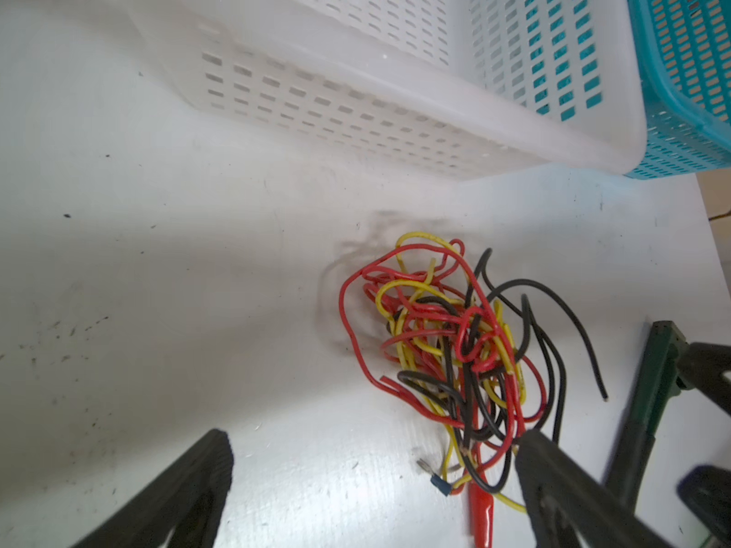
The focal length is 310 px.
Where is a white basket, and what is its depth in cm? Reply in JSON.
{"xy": [463, 88], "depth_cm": 10.7}
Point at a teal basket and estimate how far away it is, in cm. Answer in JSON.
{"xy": [710, 39], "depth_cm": 34.2}
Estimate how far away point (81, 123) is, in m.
0.142
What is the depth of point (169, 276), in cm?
14.8
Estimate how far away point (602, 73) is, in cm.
17.4
